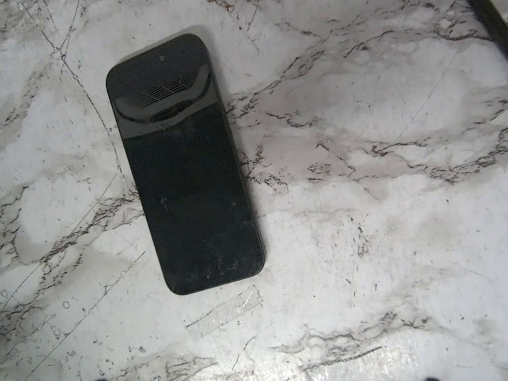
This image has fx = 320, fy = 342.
the slim black phone, width
Answer in cm. Answer in JSON.
Answer:
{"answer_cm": 6.9}
If I'm looking through this camera, how far away is the slim black phone? Answer in cm. Answer in JSON.
Answer:
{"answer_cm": 20.0}
